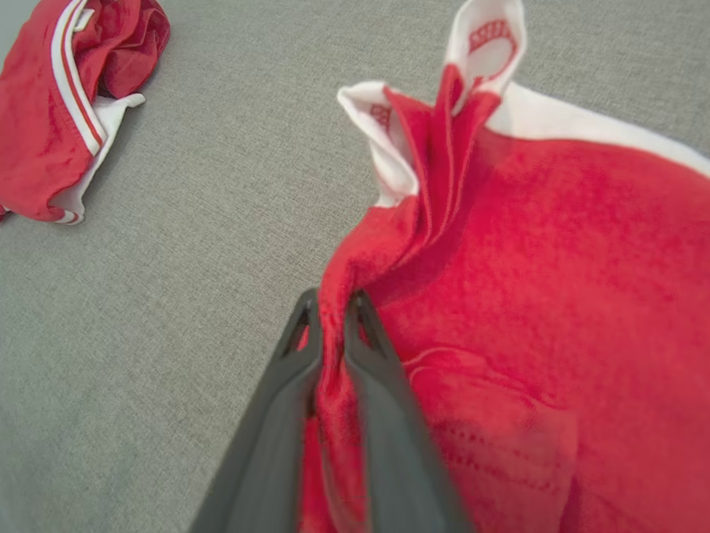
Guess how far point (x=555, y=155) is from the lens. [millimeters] 141 millimeters.
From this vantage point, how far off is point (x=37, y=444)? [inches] Point (x=37, y=444) sits about 8.3 inches away.
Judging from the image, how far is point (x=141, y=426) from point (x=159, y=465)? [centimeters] Looks like 2.2 centimeters.
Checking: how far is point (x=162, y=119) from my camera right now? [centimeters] The depth is 27.6 centimeters.
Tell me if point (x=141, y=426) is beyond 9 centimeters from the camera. Yep
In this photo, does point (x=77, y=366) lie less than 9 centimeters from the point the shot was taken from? Nope
